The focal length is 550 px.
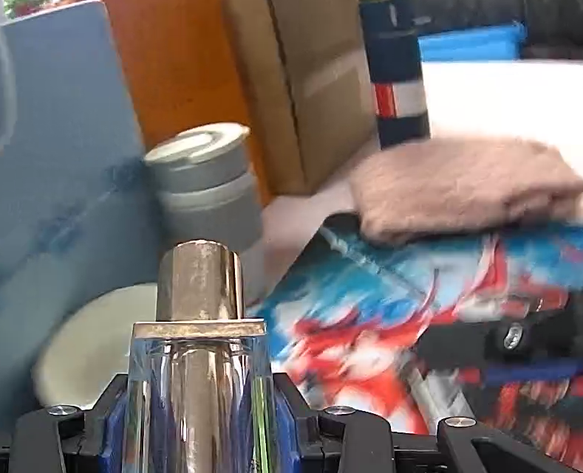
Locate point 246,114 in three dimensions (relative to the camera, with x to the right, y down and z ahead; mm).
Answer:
(-50, -141, 623)

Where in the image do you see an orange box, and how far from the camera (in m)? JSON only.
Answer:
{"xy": [183, 68], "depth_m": 0.527}

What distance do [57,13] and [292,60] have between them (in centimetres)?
31.3

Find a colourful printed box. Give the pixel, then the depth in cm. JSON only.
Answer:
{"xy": [464, 305], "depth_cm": 42.7}

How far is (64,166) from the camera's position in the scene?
0.34m

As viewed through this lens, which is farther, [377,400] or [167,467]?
[377,400]

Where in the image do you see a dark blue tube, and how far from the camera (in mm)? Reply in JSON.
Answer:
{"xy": [397, 68], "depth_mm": 613}

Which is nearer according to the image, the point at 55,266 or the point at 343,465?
the point at 343,465

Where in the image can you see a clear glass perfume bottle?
(202, 408)

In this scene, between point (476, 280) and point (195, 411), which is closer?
point (195, 411)

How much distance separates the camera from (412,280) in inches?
18.56

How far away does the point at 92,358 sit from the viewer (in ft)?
1.06

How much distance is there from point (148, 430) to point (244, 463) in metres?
0.02

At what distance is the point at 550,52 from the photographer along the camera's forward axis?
1.43m

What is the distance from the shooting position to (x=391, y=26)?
590 millimetres

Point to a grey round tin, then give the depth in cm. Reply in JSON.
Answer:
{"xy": [208, 178], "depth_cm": 41.3}

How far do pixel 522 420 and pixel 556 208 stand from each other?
276 mm

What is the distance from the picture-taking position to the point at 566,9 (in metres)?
1.39

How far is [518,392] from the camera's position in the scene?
1.091ft

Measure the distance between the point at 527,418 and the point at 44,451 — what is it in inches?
12.16

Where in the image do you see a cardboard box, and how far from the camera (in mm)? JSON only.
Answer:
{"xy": [309, 61], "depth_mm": 627}

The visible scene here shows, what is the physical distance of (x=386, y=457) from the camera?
0.284ft

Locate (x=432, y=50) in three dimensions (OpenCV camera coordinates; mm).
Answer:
(363, -461, 1298)
